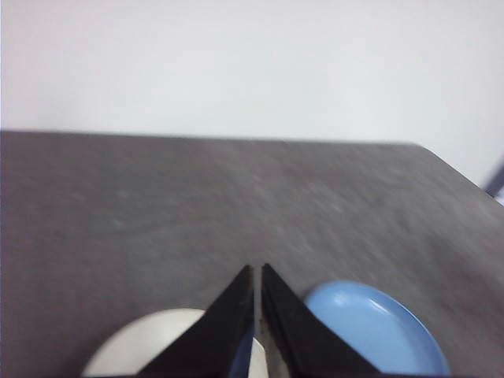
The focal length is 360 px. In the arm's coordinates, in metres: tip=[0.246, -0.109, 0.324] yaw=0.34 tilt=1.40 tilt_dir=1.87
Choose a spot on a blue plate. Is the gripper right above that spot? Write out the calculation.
Blue plate: pixel (378, 331)
Spot straight below the gripper: below the image
Error right in the image ≈ 0.243 m
Error up in the image ≈ 0.240 m
Image right, in the arm's axes = (cos(yaw), sin(yaw)) = (cos(0.34), sin(0.34)) = (0.943, 0.333)
Image up, in the arm's axes = (-sin(yaw), cos(yaw)) = (-0.333, 0.943)
Move = error right × image right + error up × image up = 0.243 × (0.943, 0.333) + 0.240 × (-0.333, 0.943) = (0.149, 0.307) m
Target = tip + move = (0.246, -0.109) + (0.149, 0.307) = (0.395, 0.198) m
Length of the move = √(0.149² + 0.307²) = 0.341 m
Lined up (within 0.02 m)? 0.341 ≥ 0.02, so no
